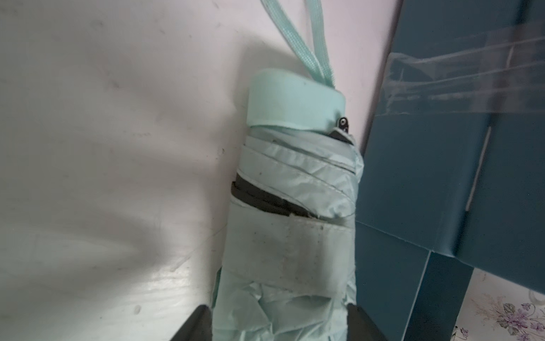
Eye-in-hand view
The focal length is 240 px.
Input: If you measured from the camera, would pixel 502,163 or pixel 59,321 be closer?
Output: pixel 59,321
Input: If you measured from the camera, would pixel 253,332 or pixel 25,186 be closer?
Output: pixel 25,186
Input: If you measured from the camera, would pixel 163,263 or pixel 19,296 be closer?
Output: pixel 19,296
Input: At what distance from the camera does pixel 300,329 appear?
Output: about 10.1 centimeters
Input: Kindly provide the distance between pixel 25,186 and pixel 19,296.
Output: about 3.7 centimeters
